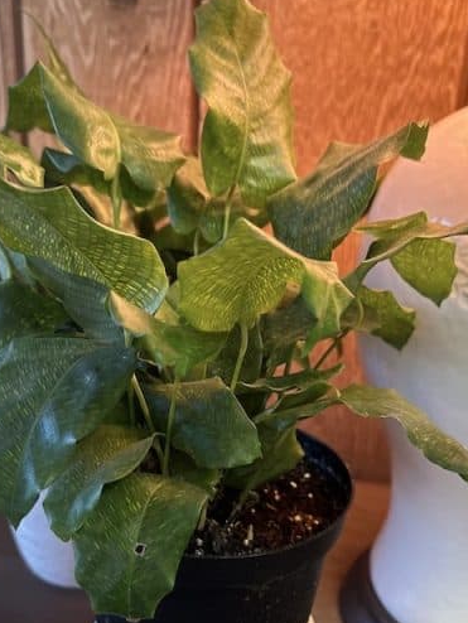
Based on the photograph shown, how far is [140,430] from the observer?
17.4 inches

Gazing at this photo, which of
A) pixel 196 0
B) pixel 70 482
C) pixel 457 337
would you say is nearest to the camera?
pixel 70 482

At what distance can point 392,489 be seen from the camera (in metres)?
0.70

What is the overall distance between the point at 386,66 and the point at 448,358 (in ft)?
1.28

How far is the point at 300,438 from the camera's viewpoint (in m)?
0.59

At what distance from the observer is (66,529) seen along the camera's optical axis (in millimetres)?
369

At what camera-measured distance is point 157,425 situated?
0.45m

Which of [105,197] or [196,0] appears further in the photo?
[196,0]

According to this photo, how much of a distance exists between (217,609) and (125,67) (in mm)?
614

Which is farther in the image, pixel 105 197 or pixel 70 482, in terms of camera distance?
pixel 105 197

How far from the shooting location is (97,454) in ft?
1.31

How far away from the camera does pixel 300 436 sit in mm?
587

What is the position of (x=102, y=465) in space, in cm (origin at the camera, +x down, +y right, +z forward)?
(8, -7, 38)

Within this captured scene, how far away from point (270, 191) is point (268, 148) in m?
0.03

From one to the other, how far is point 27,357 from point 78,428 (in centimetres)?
5

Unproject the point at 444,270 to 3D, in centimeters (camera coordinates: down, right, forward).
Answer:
(-3, 14, 50)

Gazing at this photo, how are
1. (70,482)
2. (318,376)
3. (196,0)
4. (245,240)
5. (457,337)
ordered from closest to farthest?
(245,240)
(70,482)
(318,376)
(457,337)
(196,0)

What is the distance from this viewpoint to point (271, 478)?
52 cm

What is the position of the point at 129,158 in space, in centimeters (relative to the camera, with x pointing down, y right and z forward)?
(-9, -6, 48)

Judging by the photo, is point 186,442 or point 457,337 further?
point 457,337

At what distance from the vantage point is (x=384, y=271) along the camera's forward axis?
0.60 metres

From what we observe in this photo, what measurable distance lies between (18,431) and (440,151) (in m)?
0.37

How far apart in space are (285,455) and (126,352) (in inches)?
6.4
